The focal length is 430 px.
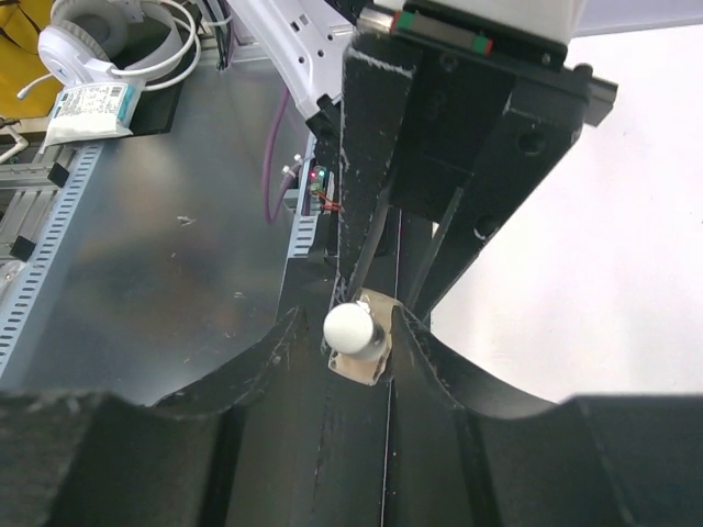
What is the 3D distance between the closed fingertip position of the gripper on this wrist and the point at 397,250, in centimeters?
33.3

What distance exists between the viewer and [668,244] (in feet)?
1.388

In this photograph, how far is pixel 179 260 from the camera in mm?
528

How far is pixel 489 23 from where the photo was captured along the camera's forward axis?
121 millimetres

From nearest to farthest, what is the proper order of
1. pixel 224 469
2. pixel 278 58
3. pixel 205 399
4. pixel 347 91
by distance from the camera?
pixel 224 469 < pixel 205 399 < pixel 347 91 < pixel 278 58

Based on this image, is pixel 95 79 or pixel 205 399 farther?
pixel 95 79

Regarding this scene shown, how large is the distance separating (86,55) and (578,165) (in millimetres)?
679

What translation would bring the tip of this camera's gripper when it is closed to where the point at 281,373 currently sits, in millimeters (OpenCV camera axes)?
(-15, 6, -53)

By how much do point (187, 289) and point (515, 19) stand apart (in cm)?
46.7

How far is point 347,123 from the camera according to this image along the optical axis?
13.8cm

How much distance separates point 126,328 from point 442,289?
0.456 metres

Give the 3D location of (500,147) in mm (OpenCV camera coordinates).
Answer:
(43, -36, 125)

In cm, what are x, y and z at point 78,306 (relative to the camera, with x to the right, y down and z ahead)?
(-34.0, 4.7, 52.6)

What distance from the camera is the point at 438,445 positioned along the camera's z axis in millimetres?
74

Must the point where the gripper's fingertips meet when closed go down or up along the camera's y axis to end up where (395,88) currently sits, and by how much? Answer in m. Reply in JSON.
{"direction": "up", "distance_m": 0.070}

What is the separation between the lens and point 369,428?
0.397 meters

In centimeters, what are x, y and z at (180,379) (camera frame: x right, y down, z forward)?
(-18.4, 11.8, 45.5)

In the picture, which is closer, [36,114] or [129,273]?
[129,273]

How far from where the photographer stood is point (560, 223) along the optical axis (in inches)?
17.94

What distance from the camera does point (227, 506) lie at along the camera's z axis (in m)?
0.064

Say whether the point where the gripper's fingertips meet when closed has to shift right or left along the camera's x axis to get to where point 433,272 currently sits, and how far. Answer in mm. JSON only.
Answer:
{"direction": "right", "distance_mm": 31}

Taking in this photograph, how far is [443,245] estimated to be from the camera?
0.151 metres

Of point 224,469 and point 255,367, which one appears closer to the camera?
point 224,469

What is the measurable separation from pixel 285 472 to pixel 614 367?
37.9 cm

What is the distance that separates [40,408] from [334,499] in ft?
1.285

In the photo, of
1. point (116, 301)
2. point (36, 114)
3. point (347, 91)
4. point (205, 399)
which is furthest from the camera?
point (36, 114)

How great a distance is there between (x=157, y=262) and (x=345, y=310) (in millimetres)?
469
